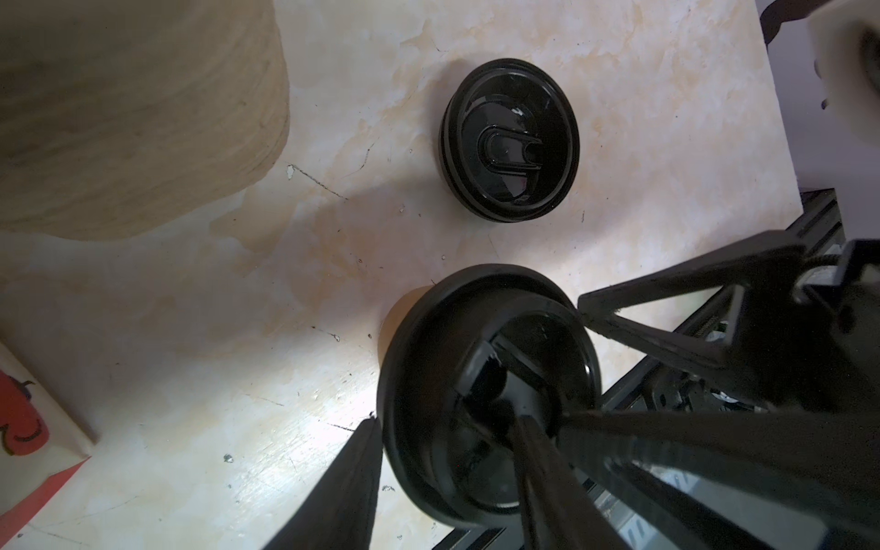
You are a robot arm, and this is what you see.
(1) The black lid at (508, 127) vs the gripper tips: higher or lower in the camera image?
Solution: The black lid at (508, 127) is higher in the camera image.
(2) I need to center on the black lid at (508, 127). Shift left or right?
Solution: Right, as far as I can tell.
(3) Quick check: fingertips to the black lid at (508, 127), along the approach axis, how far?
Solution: 15.8 centimetres ahead.
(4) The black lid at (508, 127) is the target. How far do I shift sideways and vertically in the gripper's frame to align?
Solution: The gripper should go 4.3 centimetres to the right and 7.2 centimetres up.
